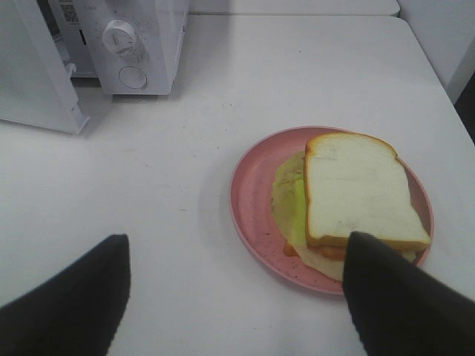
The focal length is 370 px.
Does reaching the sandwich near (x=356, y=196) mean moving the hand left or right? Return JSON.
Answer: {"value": "right"}
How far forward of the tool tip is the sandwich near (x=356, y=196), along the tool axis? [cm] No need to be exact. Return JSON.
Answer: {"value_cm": 23}
